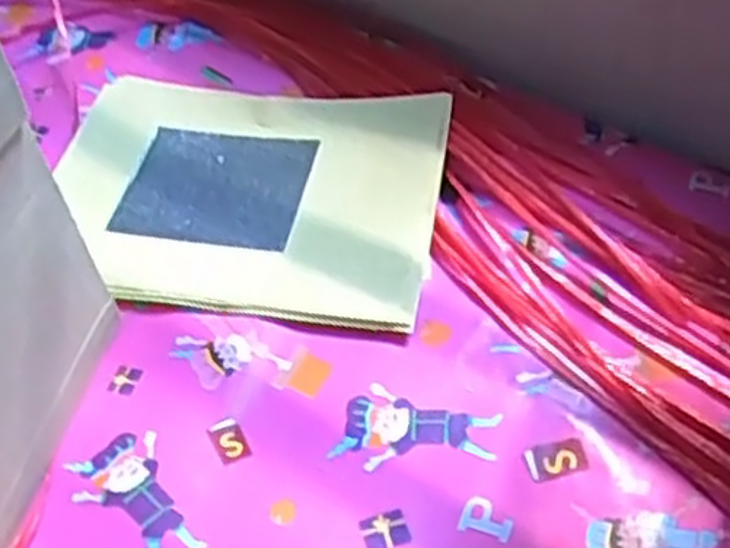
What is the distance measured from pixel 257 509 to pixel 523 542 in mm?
124

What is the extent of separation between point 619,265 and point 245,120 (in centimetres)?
25.3

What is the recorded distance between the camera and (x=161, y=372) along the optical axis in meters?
0.516

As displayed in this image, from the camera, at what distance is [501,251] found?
1.806 feet

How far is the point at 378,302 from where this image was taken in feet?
1.732

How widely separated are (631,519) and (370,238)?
8.23 inches

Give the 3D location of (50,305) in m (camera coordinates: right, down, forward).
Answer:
(-0.144, 0.014, 0.461)

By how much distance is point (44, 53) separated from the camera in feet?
2.254

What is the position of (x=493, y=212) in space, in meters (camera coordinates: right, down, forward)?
(0.073, -0.035, 0.566)

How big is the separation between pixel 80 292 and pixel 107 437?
73 mm

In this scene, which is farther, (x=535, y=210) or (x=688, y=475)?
(x=535, y=210)

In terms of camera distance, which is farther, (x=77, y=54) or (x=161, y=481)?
(x=77, y=54)

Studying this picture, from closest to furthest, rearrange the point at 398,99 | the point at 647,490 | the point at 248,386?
1. the point at 647,490
2. the point at 248,386
3. the point at 398,99

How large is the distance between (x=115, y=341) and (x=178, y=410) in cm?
5.8

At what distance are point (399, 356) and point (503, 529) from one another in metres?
0.108

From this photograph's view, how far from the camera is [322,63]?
0.649 meters

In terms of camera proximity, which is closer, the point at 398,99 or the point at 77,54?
the point at 398,99

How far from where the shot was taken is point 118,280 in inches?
21.80

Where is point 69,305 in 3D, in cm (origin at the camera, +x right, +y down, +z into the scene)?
(-14.1, 1.5, 47.9)

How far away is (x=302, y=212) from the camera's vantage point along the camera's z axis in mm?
573

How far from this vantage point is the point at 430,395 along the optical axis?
49.5cm

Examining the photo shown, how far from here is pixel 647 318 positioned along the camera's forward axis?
1.672ft

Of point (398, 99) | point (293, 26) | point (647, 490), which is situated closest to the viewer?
point (647, 490)
